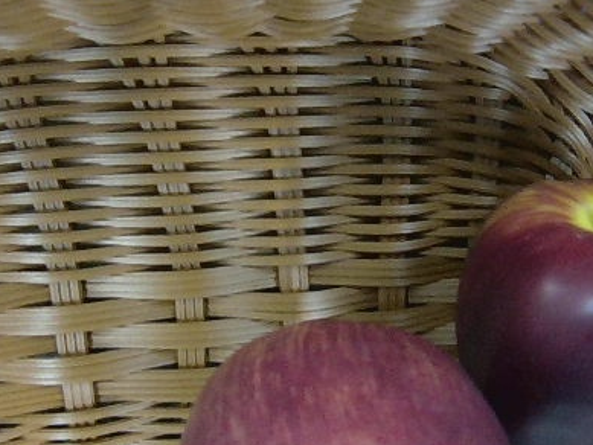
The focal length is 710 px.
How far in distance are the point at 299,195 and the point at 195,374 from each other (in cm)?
6.3

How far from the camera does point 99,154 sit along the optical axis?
0.189 metres

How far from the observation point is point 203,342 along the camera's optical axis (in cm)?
21.0

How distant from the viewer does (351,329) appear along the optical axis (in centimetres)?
13.8

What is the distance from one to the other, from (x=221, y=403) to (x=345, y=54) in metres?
0.106

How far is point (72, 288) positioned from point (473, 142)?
0.402 feet

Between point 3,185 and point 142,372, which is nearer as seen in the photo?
point 3,185

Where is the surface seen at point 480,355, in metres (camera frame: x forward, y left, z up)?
(0.179, -0.047, -0.034)

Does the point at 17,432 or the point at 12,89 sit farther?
the point at 17,432

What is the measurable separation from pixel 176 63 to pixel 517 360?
0.115m

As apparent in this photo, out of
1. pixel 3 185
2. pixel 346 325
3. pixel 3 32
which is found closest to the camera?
pixel 346 325

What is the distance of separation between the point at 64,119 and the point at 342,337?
100 mm

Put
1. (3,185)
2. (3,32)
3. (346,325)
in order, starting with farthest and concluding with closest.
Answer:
(3,185), (3,32), (346,325)

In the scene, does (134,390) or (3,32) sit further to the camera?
(134,390)

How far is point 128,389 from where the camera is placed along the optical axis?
0.211 metres

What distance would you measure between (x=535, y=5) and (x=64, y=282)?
14.2cm

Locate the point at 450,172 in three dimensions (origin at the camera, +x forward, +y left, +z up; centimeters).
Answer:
(21.1, -4.6, 1.5)

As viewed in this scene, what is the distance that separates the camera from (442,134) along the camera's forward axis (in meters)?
0.206

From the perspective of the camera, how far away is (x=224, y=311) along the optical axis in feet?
0.688

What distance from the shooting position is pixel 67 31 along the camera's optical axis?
0.173 meters

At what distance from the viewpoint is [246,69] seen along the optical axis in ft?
0.635

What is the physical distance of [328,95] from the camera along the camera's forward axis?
19.7 centimetres

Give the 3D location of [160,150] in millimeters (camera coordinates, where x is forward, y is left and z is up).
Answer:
(193, 37, 20)
